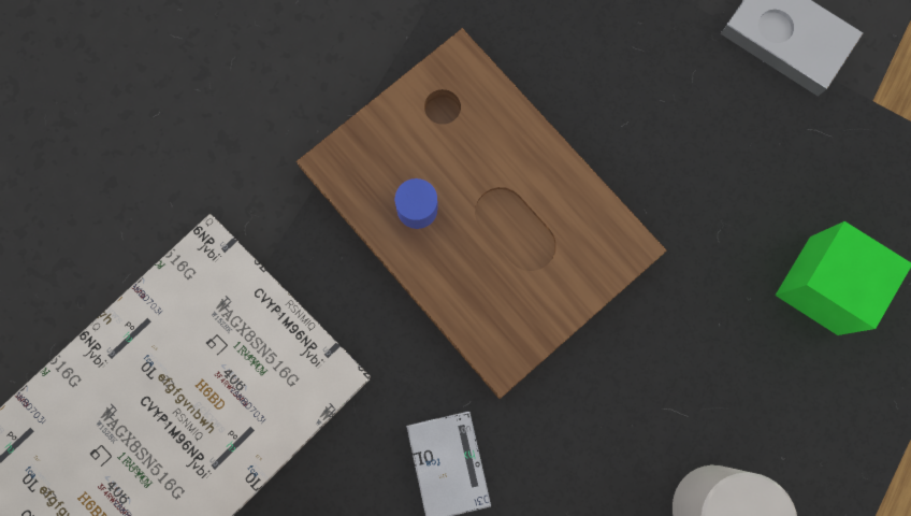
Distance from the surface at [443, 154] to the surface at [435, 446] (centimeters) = 16.0 cm
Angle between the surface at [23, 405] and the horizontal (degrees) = 0°
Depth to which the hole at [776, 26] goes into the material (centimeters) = 0.4 cm
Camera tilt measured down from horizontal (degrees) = 80°
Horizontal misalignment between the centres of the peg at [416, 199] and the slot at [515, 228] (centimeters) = 5.5 cm
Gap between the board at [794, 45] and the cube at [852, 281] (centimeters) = 8.5 cm
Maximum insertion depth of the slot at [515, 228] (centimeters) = 0.4 cm
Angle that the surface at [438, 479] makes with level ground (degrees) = 0°
